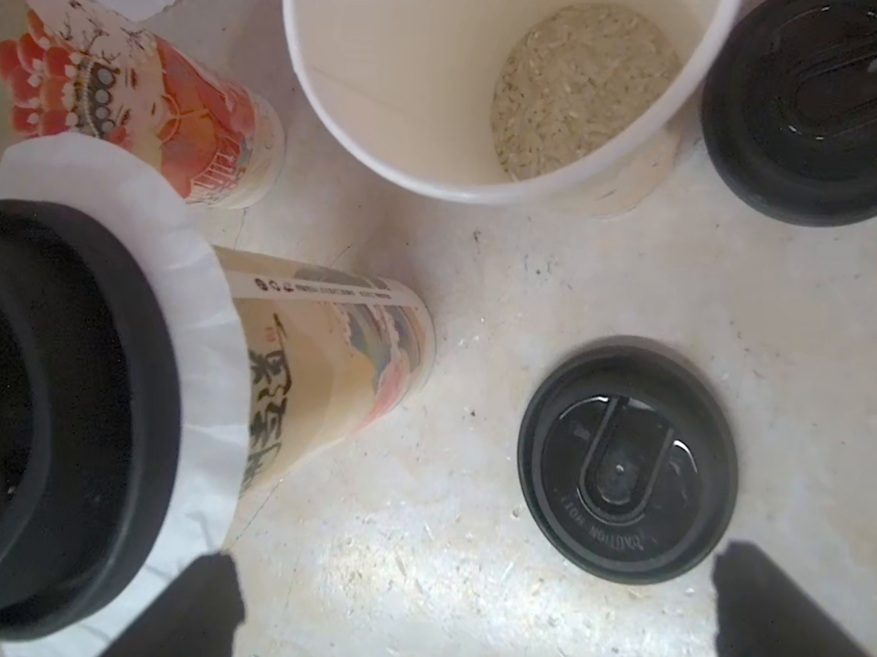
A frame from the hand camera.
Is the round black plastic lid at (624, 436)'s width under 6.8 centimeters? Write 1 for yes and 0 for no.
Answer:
0
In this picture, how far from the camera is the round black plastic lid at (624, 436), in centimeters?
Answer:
24.8
